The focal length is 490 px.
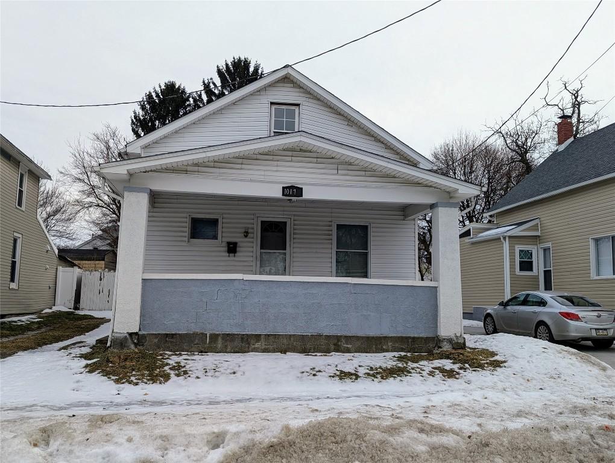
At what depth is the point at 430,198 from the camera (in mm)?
10078

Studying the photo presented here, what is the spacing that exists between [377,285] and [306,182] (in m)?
2.46

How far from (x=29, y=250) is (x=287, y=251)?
1129 centimetres

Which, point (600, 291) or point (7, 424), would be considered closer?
point (7, 424)

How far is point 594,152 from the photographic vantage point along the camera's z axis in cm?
1816

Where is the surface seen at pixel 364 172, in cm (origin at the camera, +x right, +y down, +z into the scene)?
(114, -118, 988)

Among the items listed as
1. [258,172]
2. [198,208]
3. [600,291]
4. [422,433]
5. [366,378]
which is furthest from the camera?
[600,291]

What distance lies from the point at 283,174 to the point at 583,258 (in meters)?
11.9

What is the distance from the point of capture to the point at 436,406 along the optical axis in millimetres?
6266

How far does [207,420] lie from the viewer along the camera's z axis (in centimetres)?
520

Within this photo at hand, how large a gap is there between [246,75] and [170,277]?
22.8m

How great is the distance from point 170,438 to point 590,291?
15464 millimetres

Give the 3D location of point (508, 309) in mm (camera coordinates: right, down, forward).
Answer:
(5630, 2186, 13781)

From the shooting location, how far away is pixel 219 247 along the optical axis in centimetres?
1199

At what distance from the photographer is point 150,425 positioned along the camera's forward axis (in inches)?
196

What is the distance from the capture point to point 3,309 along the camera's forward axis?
15.6 meters

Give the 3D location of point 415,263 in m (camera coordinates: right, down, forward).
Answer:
(2.81, 0.82, 12.77)

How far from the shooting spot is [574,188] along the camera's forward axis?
16.8 m

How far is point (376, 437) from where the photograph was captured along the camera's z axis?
15.3 feet

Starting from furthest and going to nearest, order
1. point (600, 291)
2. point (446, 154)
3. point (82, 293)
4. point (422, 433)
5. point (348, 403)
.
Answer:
point (446, 154), point (82, 293), point (600, 291), point (348, 403), point (422, 433)

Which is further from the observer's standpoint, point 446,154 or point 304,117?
point 446,154

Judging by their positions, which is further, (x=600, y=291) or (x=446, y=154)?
(x=446, y=154)

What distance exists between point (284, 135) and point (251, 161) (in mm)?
828
